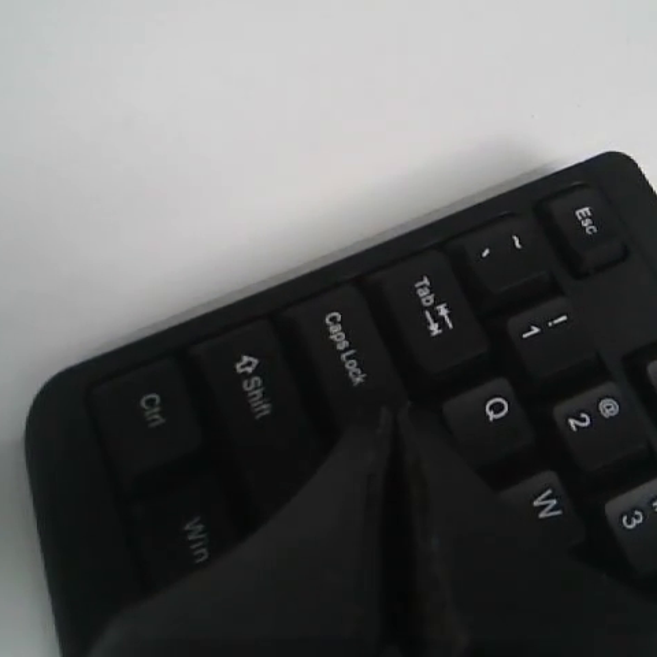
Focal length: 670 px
How far does the camera sit from the keyboard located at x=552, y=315? 13.4 centimetres
Must the jaws be moved left so they line up with the keyboard? no
What is the vertical displacement of the keyboard from the gripper axis in the tool frame? 2.4 centimetres up
